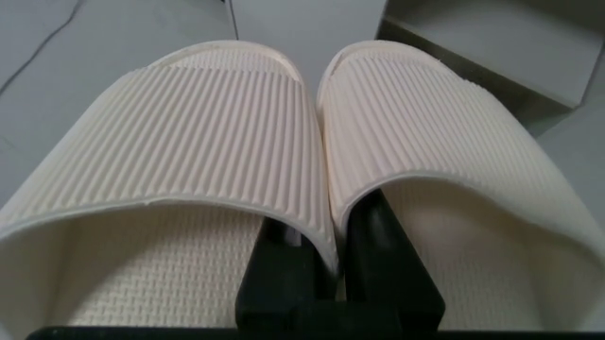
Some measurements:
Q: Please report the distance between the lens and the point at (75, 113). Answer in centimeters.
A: Its depth is about 78.4 cm.
